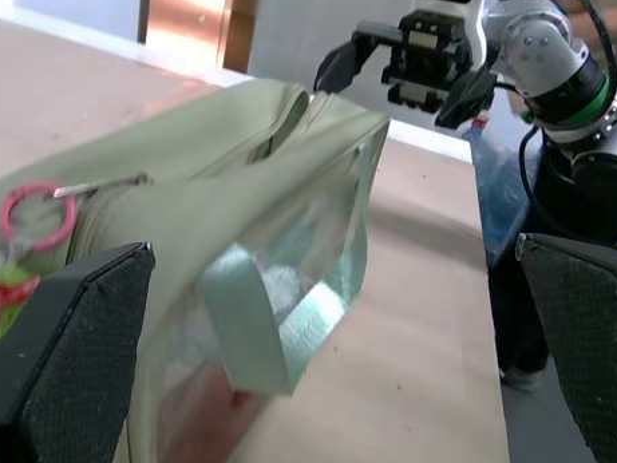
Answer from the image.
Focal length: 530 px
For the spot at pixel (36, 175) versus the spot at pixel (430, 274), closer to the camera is the spot at pixel (36, 175).
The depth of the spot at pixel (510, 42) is 38.1 cm.
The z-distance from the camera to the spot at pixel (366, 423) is 30.2 cm.
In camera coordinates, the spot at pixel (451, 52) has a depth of 35.2 cm.
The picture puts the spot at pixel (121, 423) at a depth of 8.4 cm.
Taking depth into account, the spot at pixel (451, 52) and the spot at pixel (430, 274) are 18.6 cm apart.
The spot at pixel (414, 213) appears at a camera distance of 54.7 cm.
